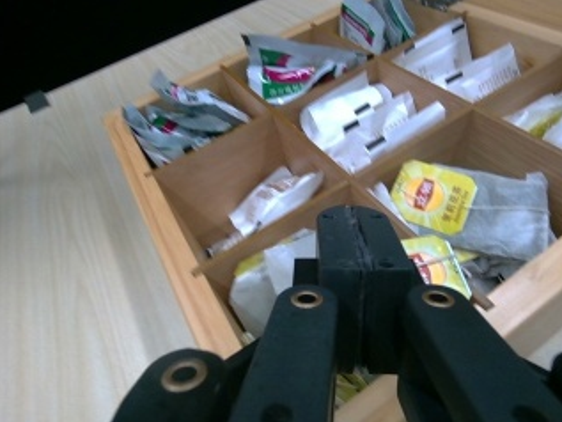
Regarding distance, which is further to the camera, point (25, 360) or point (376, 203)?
point (25, 360)

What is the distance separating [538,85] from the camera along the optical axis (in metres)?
0.181

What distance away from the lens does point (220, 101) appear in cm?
23.8

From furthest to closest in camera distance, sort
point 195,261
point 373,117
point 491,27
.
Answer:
point 491,27, point 373,117, point 195,261

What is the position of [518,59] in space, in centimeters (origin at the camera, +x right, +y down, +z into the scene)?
(13.5, -8.6, 20.6)

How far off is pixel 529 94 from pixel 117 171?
301 millimetres

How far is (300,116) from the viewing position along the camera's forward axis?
0.208m

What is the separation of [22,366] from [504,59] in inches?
12.62

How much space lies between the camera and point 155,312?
0.230 meters

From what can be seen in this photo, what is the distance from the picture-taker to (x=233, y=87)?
0.792 feet

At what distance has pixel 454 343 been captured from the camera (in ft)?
0.194

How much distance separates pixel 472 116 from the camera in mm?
168

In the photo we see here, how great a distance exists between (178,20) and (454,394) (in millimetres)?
871

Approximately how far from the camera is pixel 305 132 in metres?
0.210

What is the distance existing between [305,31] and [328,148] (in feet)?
0.373

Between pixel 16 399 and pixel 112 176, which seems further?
pixel 112 176

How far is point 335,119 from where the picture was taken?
0.205 metres

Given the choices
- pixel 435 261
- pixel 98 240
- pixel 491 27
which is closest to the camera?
pixel 435 261

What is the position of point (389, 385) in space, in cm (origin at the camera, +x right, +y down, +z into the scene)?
(2.4, 3.8, 8.2)

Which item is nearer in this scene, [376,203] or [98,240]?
[376,203]

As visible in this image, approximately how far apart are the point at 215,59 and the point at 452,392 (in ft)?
1.424

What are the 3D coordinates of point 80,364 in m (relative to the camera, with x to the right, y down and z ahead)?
(-0.109, 0.084, 0.220)

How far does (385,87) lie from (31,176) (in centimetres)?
31.6
